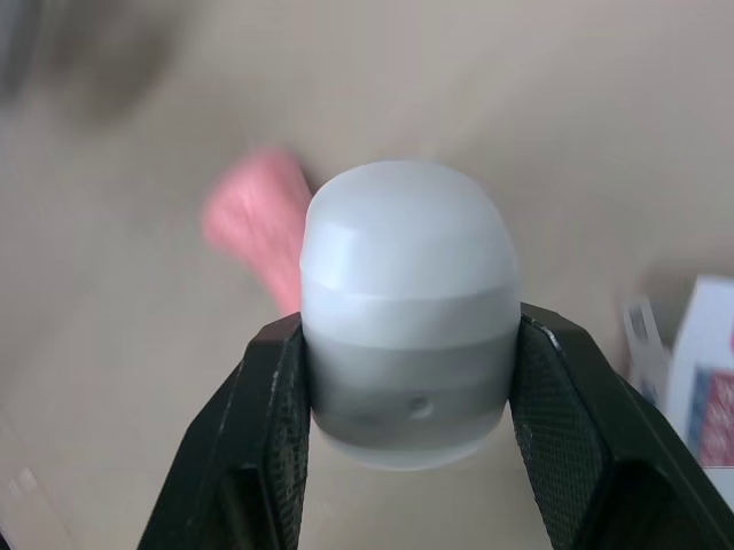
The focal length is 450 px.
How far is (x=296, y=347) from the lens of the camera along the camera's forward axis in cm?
8.0

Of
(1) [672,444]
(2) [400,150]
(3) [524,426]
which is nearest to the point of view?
(1) [672,444]

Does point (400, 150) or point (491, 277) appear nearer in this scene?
point (491, 277)

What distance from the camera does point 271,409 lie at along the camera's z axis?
0.064 m

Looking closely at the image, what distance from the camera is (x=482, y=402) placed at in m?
0.081

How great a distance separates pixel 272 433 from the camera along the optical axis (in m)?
0.062

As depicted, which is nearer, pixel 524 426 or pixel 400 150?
pixel 524 426

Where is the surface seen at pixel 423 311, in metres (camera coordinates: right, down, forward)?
(0.009, 0.006, 0.074)

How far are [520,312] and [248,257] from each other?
110 mm

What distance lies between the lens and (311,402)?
0.088 m

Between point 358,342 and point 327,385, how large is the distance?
0.012m

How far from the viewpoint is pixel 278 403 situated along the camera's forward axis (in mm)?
65

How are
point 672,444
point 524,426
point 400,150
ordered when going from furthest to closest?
1. point 400,150
2. point 524,426
3. point 672,444

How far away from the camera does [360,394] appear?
79mm

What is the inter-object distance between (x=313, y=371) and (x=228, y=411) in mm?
22

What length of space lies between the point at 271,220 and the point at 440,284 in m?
0.107

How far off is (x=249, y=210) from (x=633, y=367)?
141mm

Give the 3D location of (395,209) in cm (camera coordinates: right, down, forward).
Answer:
(0.4, -1.2, 8.0)

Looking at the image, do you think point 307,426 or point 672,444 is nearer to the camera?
point 672,444

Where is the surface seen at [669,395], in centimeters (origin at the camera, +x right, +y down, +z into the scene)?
(8.3, 3.3, 12.4)

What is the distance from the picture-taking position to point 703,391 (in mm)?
122

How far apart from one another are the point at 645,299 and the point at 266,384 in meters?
0.124

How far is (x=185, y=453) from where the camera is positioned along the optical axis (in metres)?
0.063
